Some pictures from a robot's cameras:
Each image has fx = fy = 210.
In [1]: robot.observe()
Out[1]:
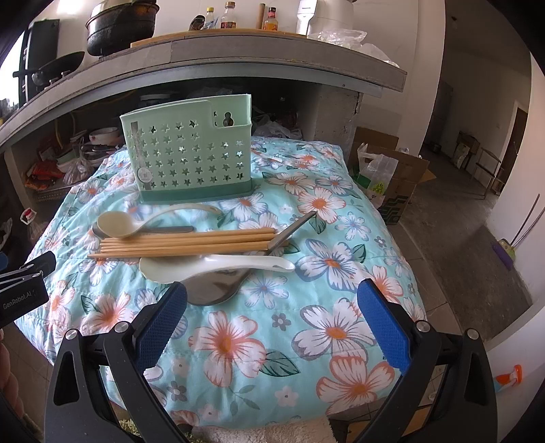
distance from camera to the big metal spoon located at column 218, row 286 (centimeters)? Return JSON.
{"value_cm": 19.8}
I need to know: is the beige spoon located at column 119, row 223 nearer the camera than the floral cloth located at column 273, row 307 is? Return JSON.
{"value": false}
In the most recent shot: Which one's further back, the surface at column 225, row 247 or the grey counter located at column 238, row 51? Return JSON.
{"value": "grey counter located at column 238, row 51"}
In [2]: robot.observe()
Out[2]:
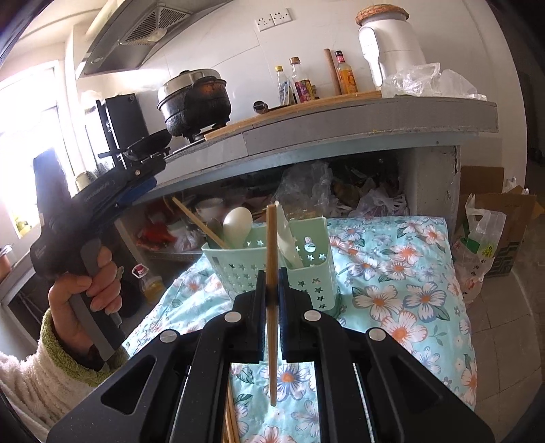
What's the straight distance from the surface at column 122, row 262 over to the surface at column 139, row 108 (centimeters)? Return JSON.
{"value_cm": 111.5}
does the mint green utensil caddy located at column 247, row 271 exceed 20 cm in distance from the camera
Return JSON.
{"value": true}
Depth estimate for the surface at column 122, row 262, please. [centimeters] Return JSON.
{"value_cm": 121.3}
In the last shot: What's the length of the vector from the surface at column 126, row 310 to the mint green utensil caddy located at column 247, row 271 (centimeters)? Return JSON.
{"value_cm": 128.5}
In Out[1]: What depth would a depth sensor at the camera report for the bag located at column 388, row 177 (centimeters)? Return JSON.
{"value_cm": 65.2}
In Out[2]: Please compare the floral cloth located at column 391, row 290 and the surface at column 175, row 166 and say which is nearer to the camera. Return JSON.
{"value": "floral cloth located at column 391, row 290"}
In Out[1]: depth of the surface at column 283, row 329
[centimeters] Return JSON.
{"value_cm": 16.8}
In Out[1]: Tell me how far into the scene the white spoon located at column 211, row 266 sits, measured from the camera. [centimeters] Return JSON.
{"value_cm": 20.5}
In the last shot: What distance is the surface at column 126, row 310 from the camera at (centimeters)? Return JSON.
{"value_cm": 104.6}
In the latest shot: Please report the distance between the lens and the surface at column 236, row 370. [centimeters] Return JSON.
{"value_cm": 25.0}
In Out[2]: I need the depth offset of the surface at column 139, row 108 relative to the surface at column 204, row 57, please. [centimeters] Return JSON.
{"value_cm": 28.1}
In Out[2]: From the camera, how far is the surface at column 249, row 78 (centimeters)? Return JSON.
{"value_cm": 84.7}
